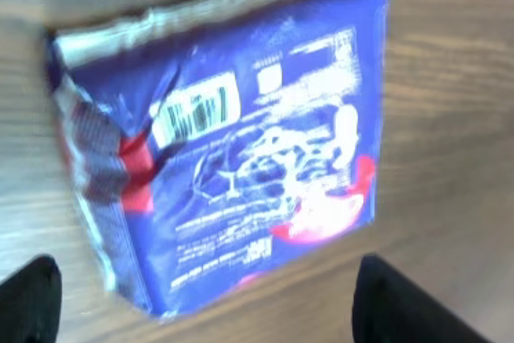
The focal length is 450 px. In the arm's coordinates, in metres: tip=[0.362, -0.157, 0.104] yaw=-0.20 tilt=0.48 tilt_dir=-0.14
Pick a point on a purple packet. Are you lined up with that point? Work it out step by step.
Purple packet: at (217, 91)
Going straight down, the gripper lands at: (102, 145)
Error right in the image: about 0.036 m
Error up in the image: about 0.017 m
Image right, in the arm's axes = (cos(yaw), sin(yaw)) = (cos(-0.20), sin(-0.20)) = (0.980, -0.199)
Image up, in the arm's axes = (-sin(yaw), cos(yaw)) = (0.199, 0.980)
Move = error right * image right + error up * image up = 0.036 * (0.980, -0.199) + 0.017 * (0.199, 0.980) = (0.039, 0.009) m
New position = tip + move = (0.362, -0.157) + (0.039, 0.009) = (0.401, -0.148) m
Length of the move = sqrt(0.039^2 + 0.009^2) = 0.040 m
Lined up (within 0.02 m)? 0.040 >= 0.02, so no
